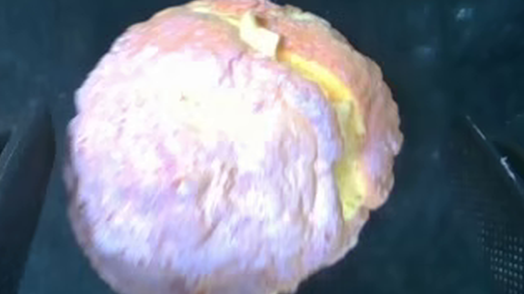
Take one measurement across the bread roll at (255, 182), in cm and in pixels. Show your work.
True size ≈ 6.2 cm
Edges: (100, 61), (345, 253)
Size in pixels = sqrt((345 - 100)^2 + (253 - 61)^2) = 311 px
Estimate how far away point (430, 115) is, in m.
0.146
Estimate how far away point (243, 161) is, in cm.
9.4
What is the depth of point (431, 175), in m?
0.151
